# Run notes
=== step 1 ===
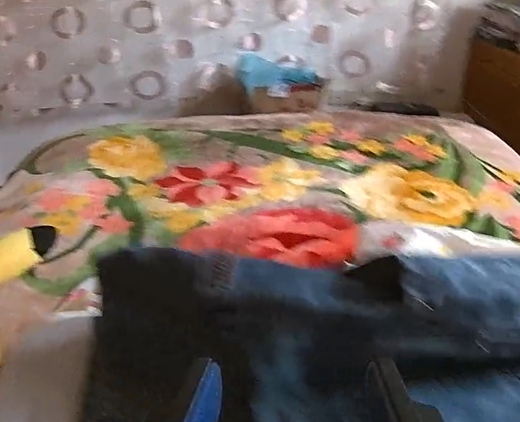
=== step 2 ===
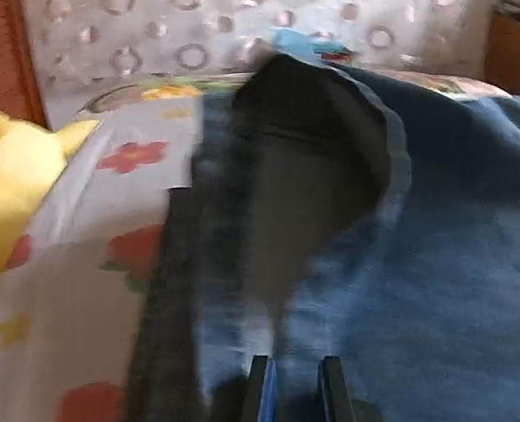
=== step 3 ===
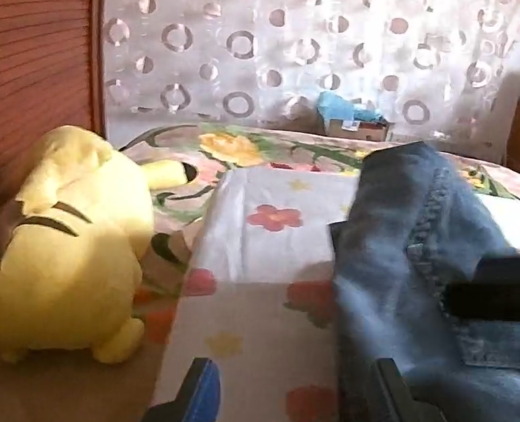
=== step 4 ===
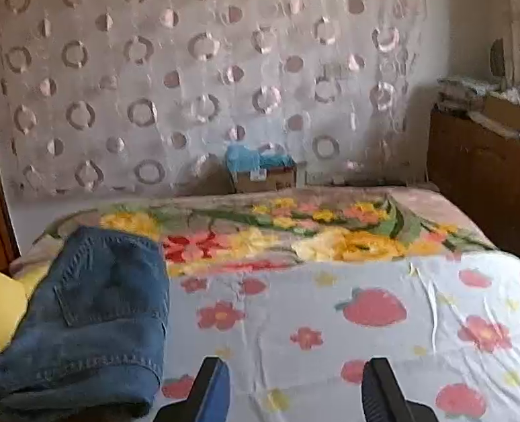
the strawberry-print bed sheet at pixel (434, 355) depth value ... 0.4 m
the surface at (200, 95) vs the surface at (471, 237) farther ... the surface at (200, 95)
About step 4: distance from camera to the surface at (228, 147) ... 2.2 m
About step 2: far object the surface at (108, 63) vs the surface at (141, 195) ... the surface at (108, 63)
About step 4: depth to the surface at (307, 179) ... 2.3 m
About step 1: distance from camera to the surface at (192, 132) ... 1.1 m
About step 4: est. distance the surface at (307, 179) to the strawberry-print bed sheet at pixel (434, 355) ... 1.9 m
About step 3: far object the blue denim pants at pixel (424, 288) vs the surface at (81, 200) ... the surface at (81, 200)
